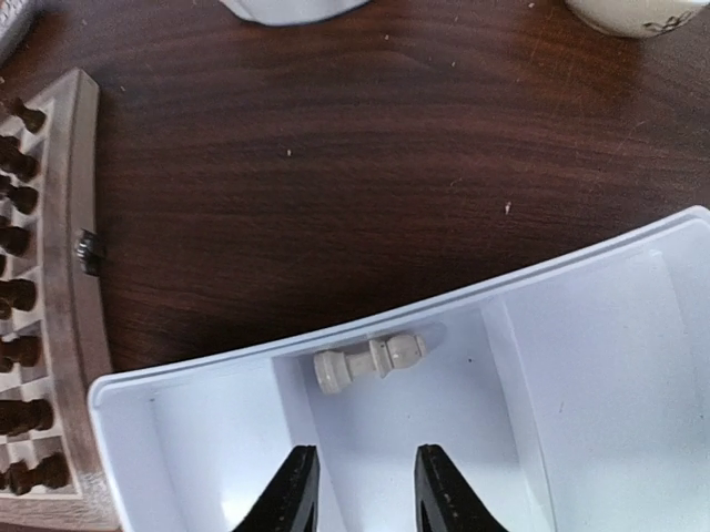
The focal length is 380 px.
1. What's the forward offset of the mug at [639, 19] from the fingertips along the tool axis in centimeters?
12.0 cm
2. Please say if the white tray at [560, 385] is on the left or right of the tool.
right
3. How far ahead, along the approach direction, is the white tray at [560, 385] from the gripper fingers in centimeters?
4.3 cm
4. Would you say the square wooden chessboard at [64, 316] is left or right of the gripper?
left
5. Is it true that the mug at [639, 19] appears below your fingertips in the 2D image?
no
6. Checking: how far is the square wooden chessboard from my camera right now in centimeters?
14.6 cm
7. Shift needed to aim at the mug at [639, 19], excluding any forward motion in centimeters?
right 15.5 cm / up 15.7 cm
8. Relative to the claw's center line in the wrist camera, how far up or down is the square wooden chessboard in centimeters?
up 0.4 cm
